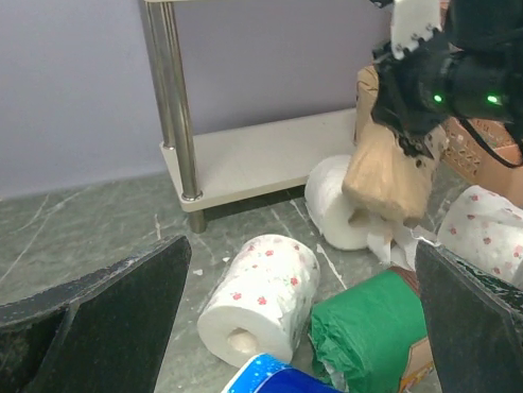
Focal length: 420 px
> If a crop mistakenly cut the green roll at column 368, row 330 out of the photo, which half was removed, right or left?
right
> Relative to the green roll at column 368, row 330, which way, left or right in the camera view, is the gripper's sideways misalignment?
left
